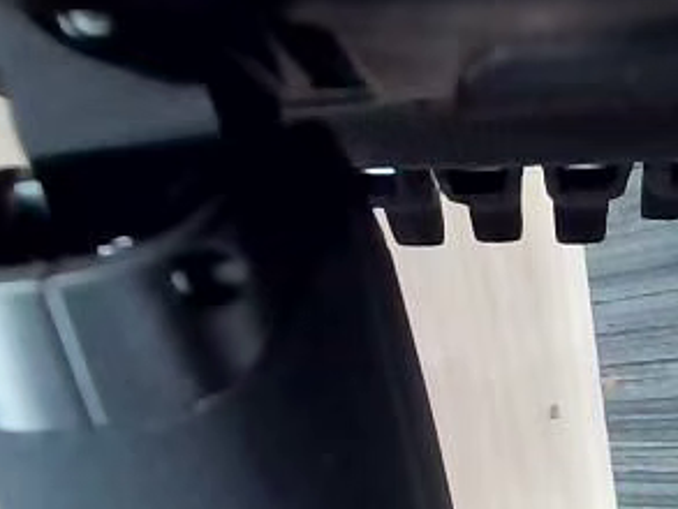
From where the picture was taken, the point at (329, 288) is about 6.0 centimeters away.
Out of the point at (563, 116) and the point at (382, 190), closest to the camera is the point at (563, 116).
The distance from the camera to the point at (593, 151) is 7.4 centimeters.
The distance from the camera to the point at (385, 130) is 6.8 centimeters.
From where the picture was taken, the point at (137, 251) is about 5.0 centimeters away.
